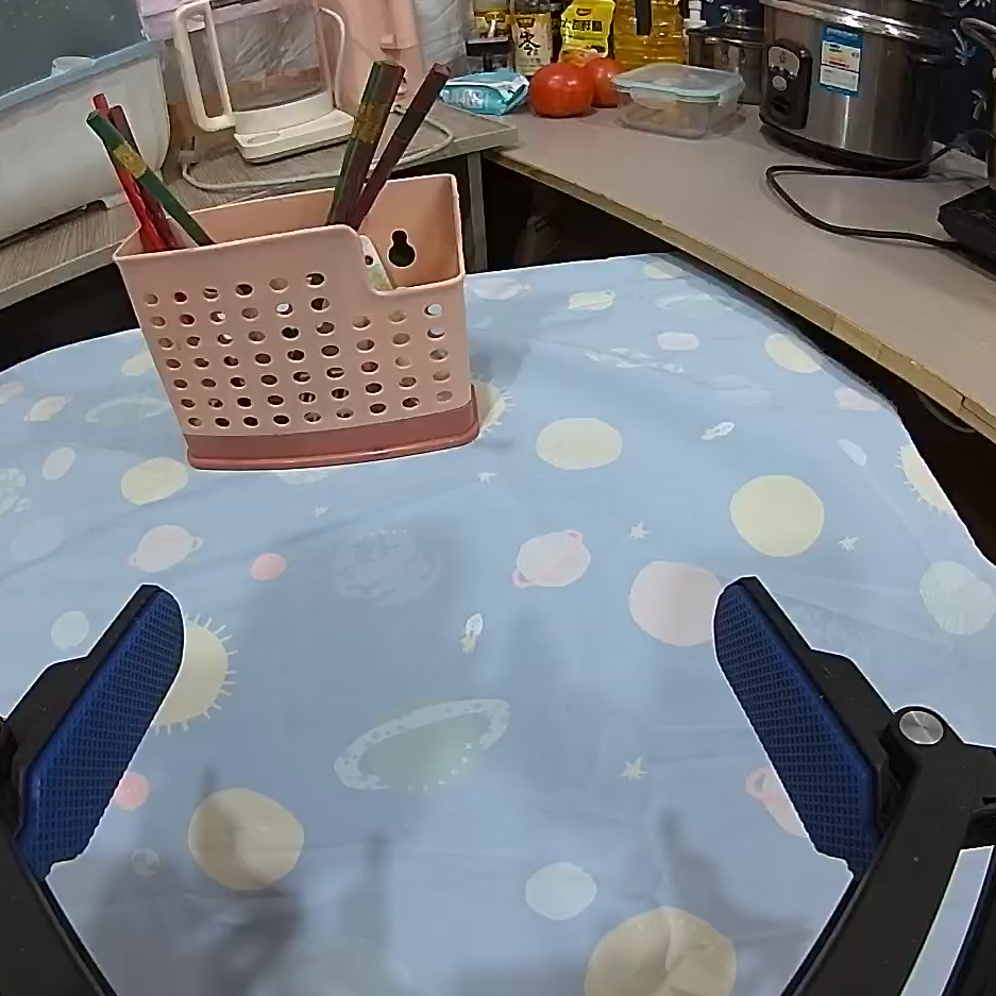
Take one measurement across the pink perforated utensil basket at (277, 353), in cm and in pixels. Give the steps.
True size ~ 16.0 cm
Edges: (281, 196), (319, 464)
Apparent size = sqrt((319 - 281)**2 + (464 - 196)**2) = 271 px
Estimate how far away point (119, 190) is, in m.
0.666
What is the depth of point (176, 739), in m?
0.249
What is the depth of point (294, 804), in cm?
22.6
